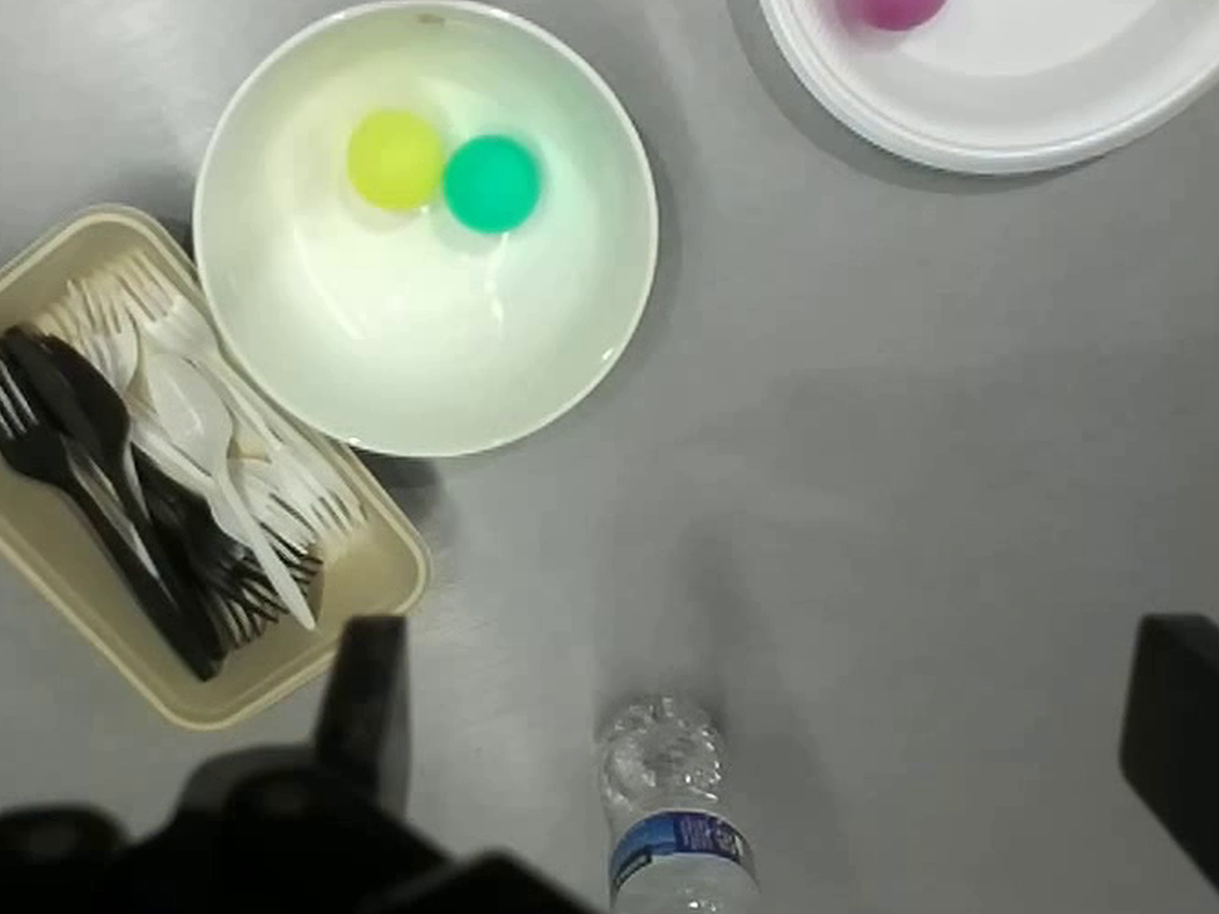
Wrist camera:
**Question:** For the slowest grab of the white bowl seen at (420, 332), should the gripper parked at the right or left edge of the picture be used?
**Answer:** Right.

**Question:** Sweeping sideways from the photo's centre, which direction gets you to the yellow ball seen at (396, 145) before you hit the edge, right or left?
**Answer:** Left.

